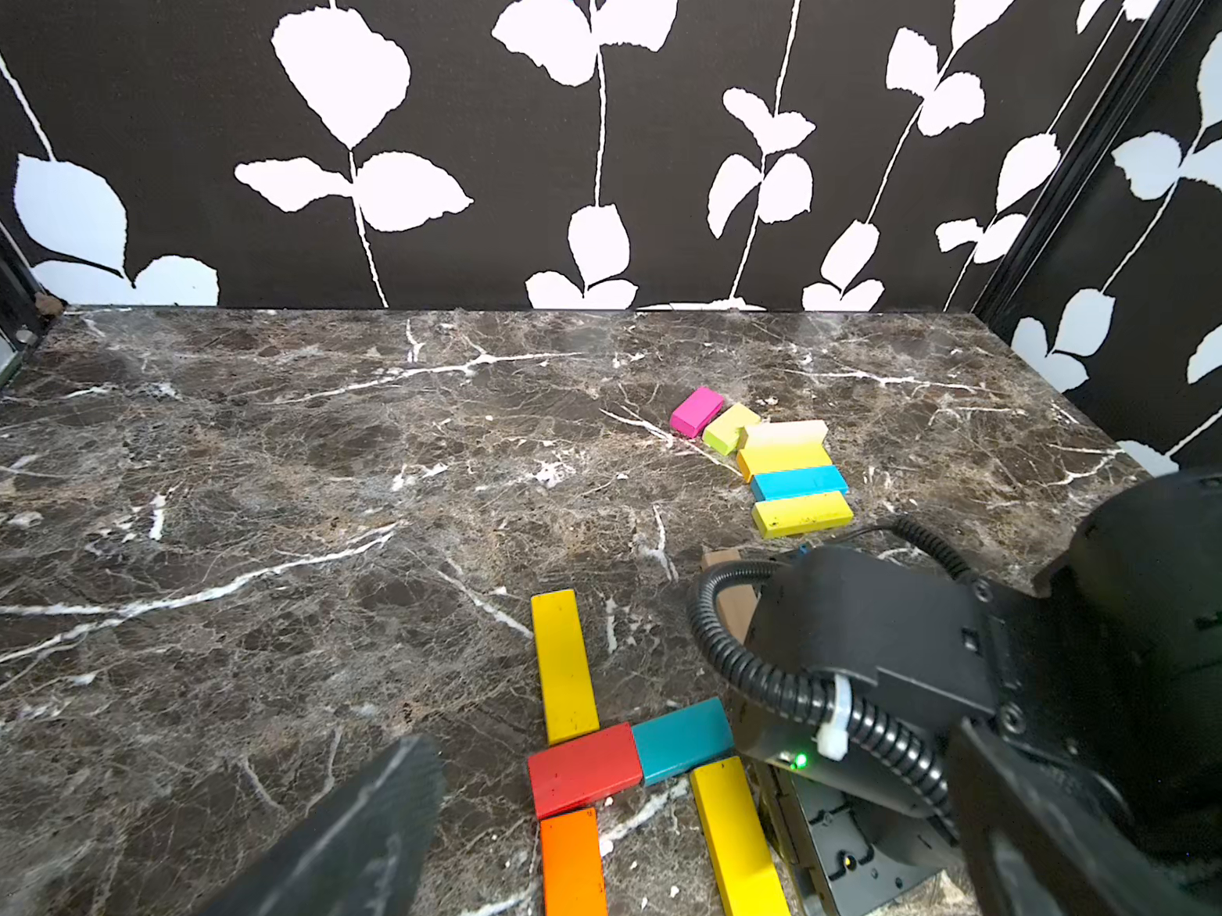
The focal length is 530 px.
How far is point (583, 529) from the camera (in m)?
0.421
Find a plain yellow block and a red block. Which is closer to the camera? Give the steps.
Plain yellow block: pixel (815, 513), depth: about 46.7 cm
Red block: pixel (591, 767), depth: about 29.5 cm
Comparison: 29.5 < 46.7
Answer: red block
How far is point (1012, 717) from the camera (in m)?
0.136
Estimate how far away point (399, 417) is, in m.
0.464
